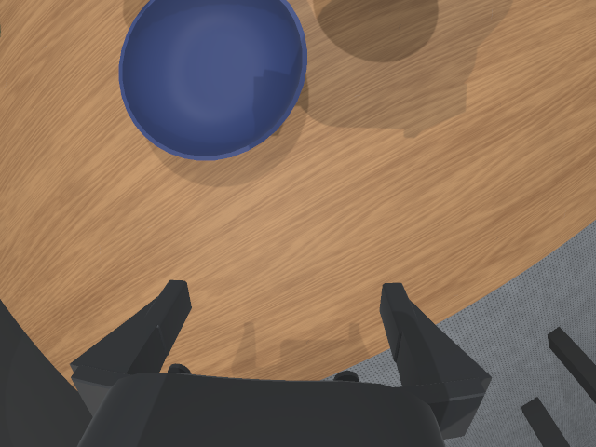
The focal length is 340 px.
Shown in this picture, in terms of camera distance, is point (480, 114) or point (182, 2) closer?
point (182, 2)

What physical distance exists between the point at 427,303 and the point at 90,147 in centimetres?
32.0

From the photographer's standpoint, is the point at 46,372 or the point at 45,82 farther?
the point at 46,372

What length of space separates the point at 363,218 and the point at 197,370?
8.78 inches

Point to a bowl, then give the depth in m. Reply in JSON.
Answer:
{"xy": [212, 74], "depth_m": 0.223}

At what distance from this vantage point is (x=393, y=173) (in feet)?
0.812

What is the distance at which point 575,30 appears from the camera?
0.197m

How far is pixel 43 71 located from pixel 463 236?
0.393 m

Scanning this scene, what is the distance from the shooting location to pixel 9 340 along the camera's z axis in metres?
0.381

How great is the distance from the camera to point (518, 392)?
1234 mm

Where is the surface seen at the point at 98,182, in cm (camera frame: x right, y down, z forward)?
(-16.9, -3.5, 25.5)

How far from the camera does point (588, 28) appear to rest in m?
0.194

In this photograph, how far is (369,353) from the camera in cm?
30.3

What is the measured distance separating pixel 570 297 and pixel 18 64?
166.9 cm

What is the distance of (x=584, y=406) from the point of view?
132.3 centimetres

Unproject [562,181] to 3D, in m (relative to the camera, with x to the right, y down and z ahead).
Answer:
(0.239, -0.039, 0.243)

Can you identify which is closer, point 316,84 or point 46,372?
point 316,84

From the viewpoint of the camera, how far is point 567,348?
0.993 metres
